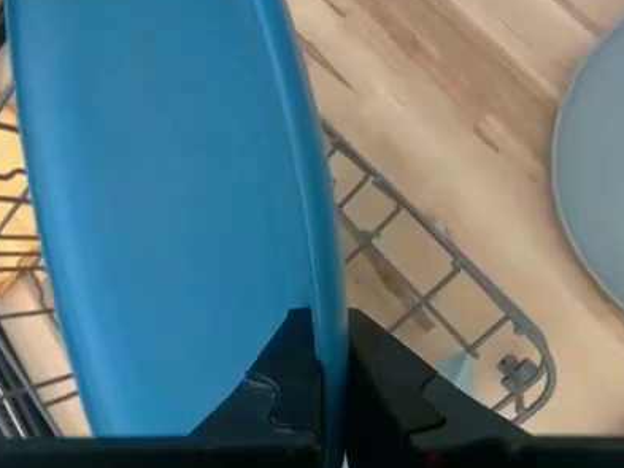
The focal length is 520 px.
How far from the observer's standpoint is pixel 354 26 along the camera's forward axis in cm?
45.0

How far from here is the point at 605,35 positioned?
391 millimetres

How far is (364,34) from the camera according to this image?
447 millimetres

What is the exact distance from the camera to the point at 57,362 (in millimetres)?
524

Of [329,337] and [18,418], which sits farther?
[18,418]

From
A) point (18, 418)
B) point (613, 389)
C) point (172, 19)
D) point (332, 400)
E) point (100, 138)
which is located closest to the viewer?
point (332, 400)

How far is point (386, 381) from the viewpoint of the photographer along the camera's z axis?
7.2cm

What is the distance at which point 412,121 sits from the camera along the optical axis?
1.407 ft

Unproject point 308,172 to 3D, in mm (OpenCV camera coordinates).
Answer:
(-1, -10, 84)

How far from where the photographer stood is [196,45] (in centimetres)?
13.3

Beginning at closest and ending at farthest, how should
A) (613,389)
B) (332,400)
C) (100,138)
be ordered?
(332,400) → (100,138) → (613,389)

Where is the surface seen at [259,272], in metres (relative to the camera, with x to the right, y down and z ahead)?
(-0.013, 0.010, 0.129)

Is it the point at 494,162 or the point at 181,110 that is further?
the point at 494,162

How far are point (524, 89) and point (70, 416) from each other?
520 millimetres

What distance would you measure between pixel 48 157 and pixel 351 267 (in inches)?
10.87

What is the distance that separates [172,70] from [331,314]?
0.09m

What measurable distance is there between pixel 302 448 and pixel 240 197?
0.10 m

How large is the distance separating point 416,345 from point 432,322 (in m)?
0.02

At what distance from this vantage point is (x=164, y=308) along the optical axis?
0.17 m

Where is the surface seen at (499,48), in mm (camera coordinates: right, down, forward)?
(147, -146, 415)

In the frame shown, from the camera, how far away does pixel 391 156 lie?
43.1 cm

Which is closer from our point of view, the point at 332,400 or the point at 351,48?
the point at 332,400
